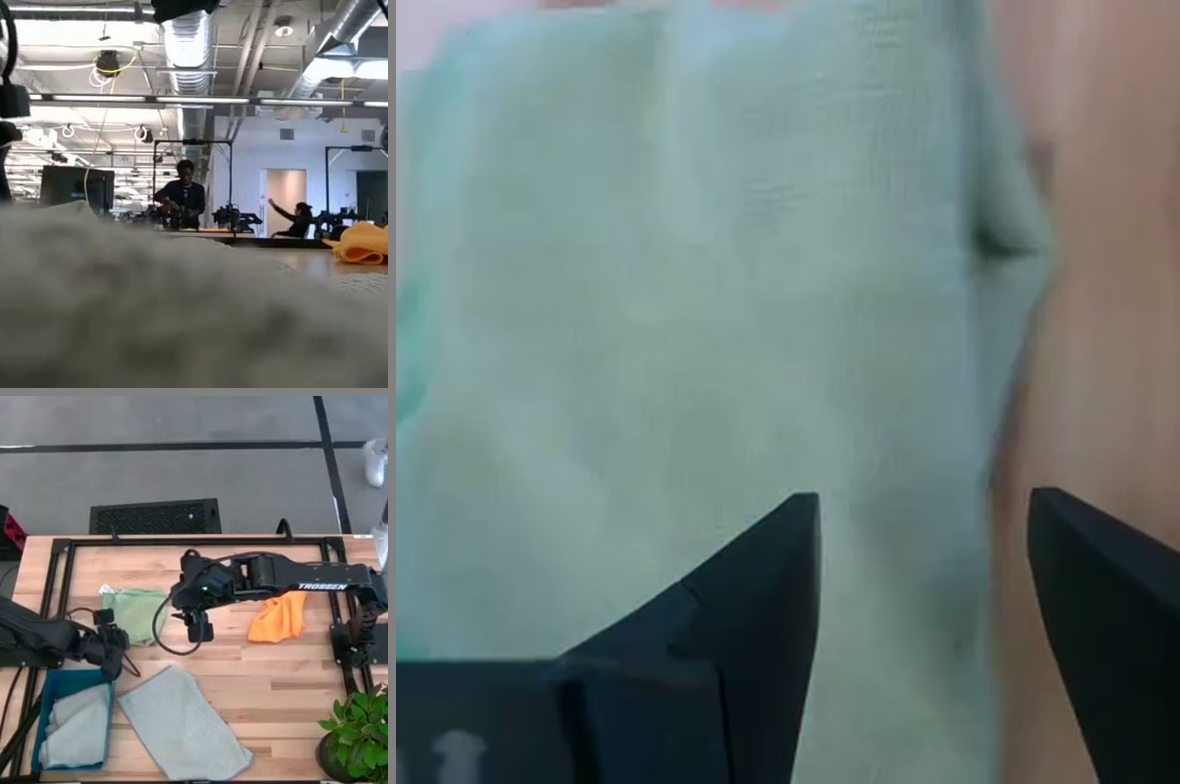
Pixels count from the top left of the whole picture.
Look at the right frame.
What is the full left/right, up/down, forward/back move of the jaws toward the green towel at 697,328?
Left: 4.6 centimetres, up: 1.6 centimetres and forward: 6.1 centimetres
